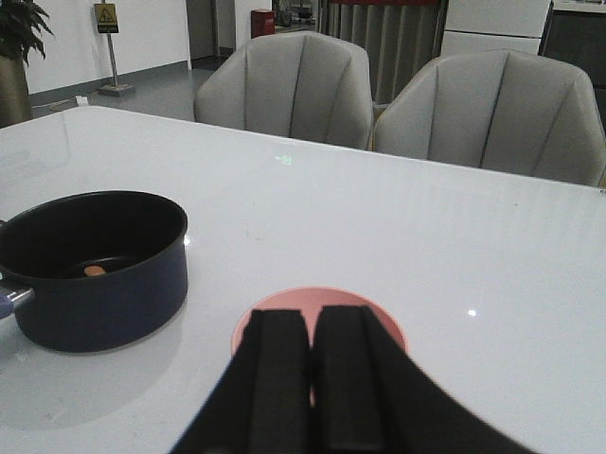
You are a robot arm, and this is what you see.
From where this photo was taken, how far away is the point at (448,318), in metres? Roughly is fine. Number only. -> 0.47
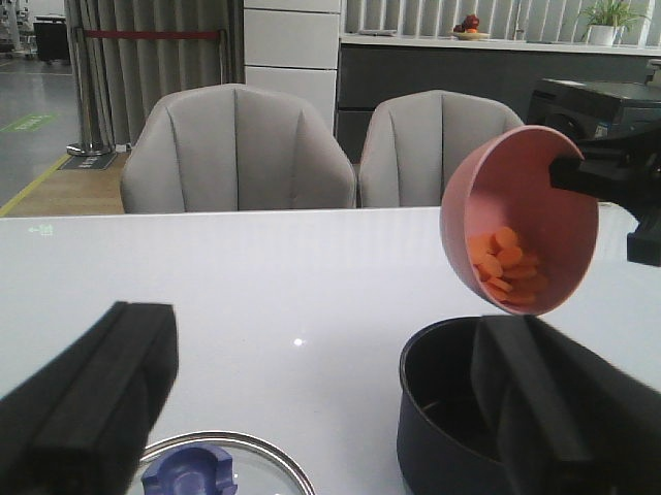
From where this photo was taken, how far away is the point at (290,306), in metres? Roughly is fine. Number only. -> 0.61
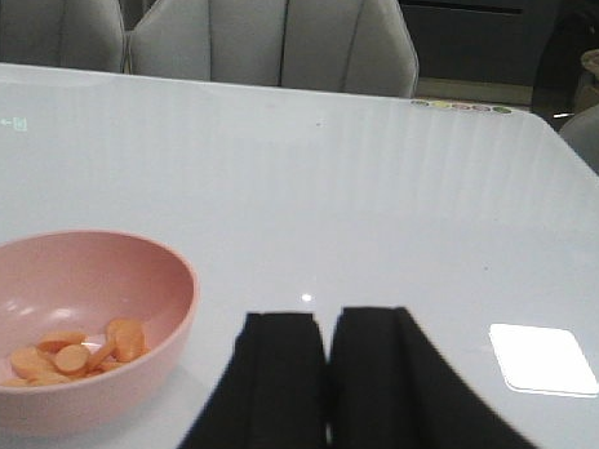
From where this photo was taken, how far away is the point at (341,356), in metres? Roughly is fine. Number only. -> 0.10
